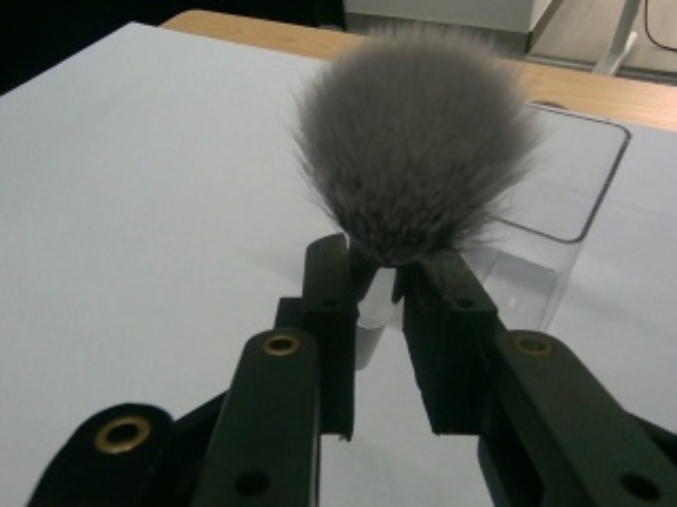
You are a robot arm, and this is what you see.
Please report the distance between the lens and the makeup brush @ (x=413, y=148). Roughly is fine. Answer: About 8cm
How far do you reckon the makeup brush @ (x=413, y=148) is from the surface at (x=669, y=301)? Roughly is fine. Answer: About 25cm
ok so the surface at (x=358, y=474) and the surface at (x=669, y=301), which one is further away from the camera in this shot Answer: The surface at (x=669, y=301)
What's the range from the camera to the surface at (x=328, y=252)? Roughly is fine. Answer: About 10cm
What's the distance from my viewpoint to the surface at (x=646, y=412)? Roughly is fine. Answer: About 22cm
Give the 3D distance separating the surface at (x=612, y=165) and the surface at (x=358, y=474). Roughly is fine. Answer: About 18cm
